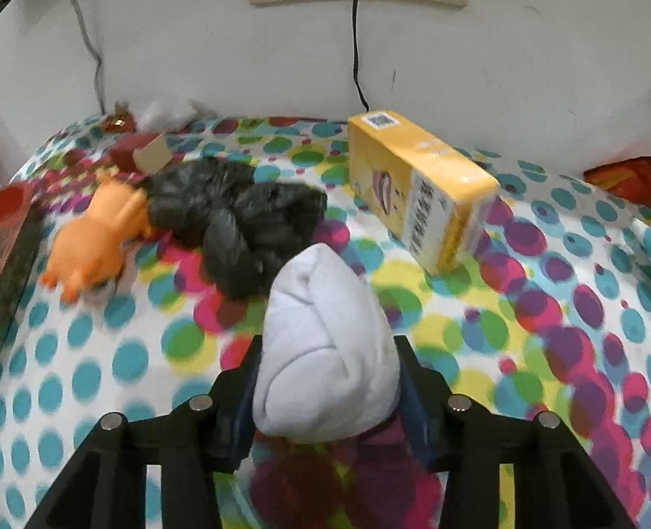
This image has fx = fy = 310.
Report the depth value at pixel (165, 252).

roughly 176 mm

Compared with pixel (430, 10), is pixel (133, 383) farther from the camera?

nope

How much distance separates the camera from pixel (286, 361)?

roughly 74 mm

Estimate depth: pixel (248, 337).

roughly 138 mm

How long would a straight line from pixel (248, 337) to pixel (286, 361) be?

roughly 70 mm

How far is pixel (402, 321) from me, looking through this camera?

roughly 137 mm

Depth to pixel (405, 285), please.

roughly 149 mm

